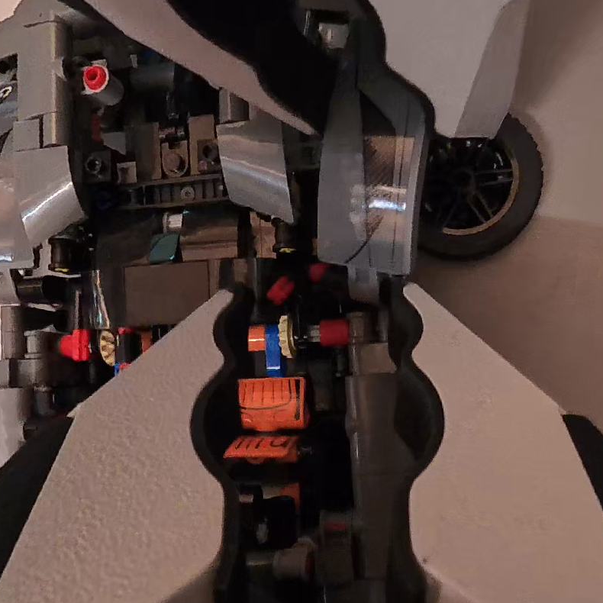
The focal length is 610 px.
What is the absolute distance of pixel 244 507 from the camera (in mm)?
152

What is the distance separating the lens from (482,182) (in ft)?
0.562

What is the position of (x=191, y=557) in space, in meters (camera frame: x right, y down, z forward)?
(-0.012, 0.030, 0.070)

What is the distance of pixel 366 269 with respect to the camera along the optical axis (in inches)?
5.54

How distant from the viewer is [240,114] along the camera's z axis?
0.149m

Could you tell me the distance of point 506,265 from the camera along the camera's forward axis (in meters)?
0.180

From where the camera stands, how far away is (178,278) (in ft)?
0.531

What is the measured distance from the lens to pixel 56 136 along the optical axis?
0.523 feet

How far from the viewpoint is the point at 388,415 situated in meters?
0.145

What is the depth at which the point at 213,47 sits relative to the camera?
114mm
